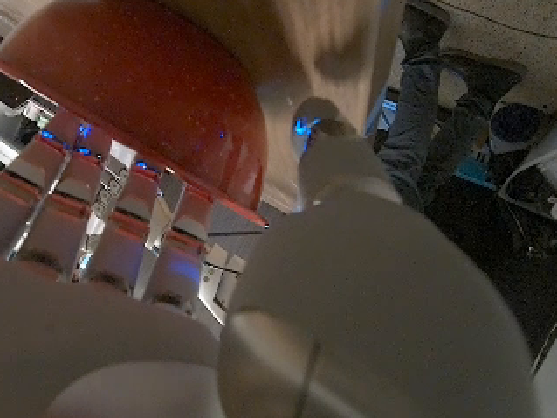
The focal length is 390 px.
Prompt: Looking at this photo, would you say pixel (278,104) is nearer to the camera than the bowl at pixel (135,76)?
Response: no

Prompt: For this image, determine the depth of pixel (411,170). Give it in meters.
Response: about 1.581 meters

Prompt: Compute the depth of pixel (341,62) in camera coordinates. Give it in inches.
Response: about 5.4 inches

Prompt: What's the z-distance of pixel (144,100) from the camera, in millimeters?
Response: about 116 millimeters

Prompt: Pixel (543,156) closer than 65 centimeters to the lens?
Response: no

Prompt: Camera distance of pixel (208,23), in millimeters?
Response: about 152 millimeters

